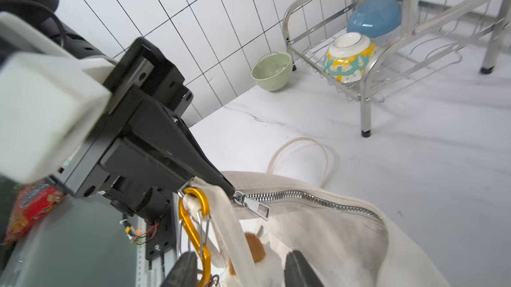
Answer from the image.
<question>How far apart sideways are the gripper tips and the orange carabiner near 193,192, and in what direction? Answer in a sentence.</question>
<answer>Centering the tool tip on the orange carabiner near 193,192 calls for a sideways translation of 2.9 centimeters left.</answer>
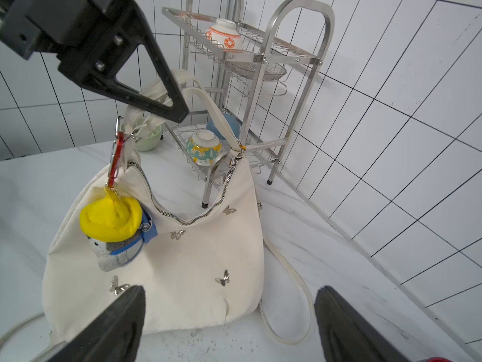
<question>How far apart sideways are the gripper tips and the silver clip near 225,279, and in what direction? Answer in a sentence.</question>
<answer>Centering the tool tip on the silver clip near 225,279 calls for a sideways translation of 1.2 centimeters left.</answer>
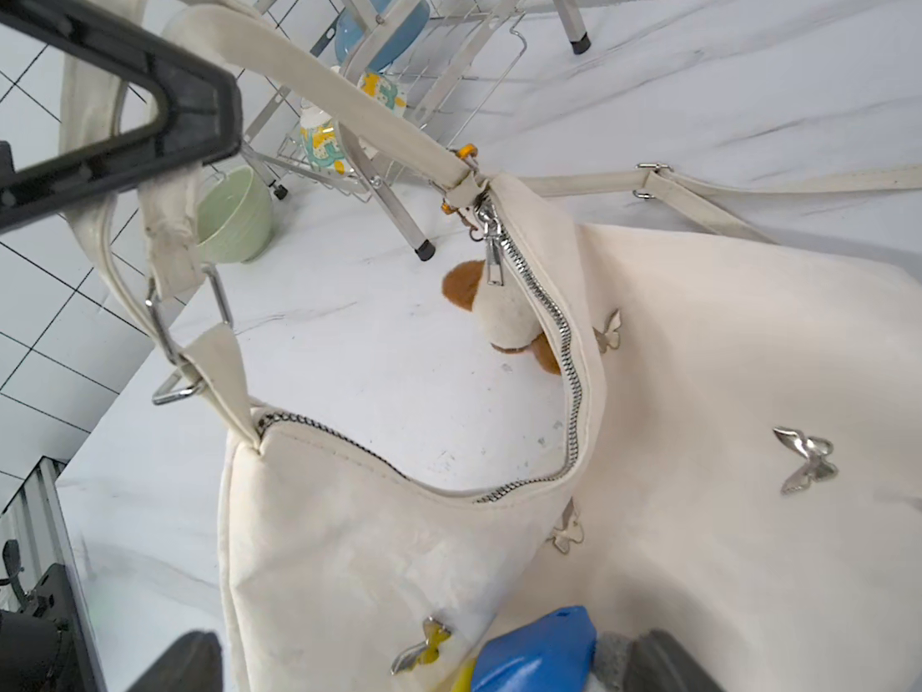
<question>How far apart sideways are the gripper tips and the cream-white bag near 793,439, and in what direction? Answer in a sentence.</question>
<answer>Centering the tool tip on the cream-white bag near 793,439 calls for a sideways translation of 15.6 centimeters right.</answer>
